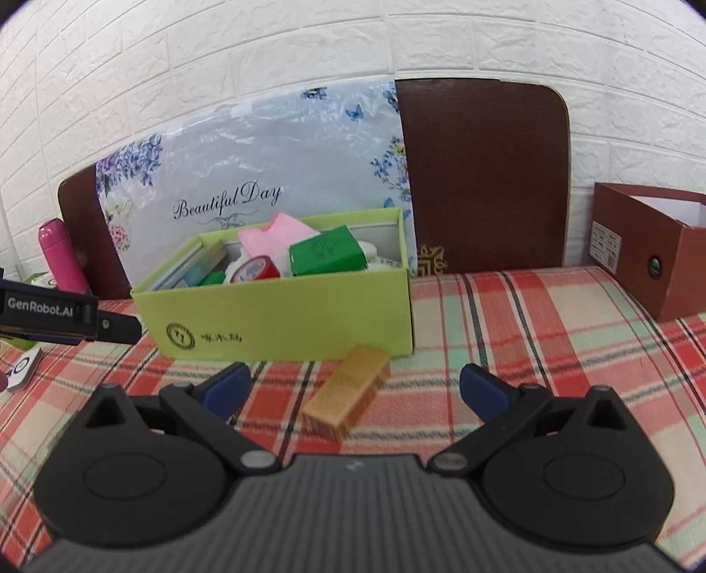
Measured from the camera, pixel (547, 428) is 2.9 inches away.
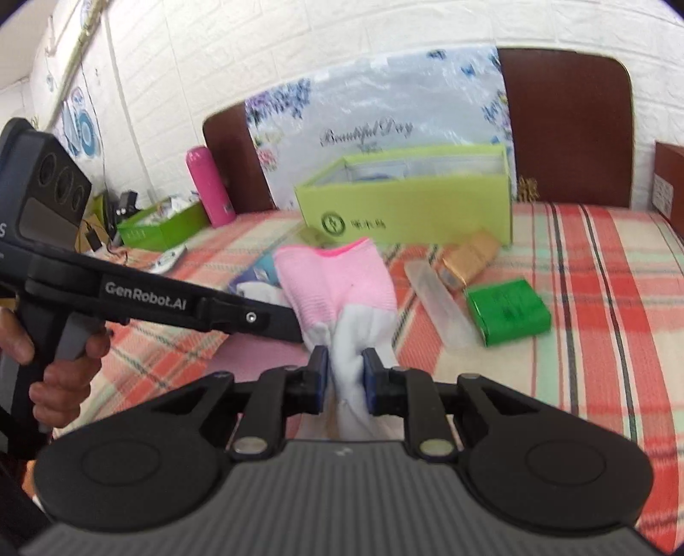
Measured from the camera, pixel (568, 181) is 15.2 inches away.
